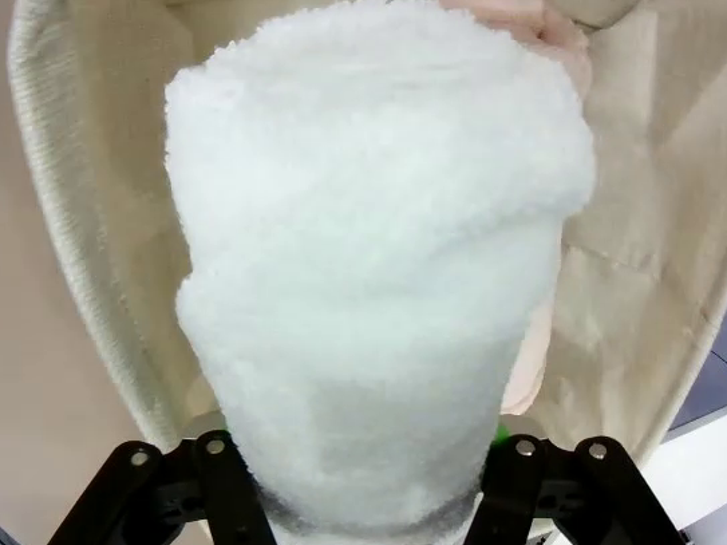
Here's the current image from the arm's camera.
the depth at pixel (x=489, y=6)? (in centimetres) No need to be exact. Just the number. 15
Of the pink towel @ (x=538, y=22) and the white towel @ (x=378, y=228), which one is farther from the camera? pink towel
What distance separates pixel (x=321, y=174) from the camera? (in centimetres) No need to be exact. Just the number. 6
Okay, pixel (x=150, y=327) versus pixel (x=402, y=355): which one's closer to the camera? pixel (x=402, y=355)
Report the depth value at pixel (x=379, y=137). (in centimetres) No need to be exact. Just the number. 6
From the camera, how far is pixel (x=338, y=48)? (in centimetres) No need to be exact. Just the number. 7
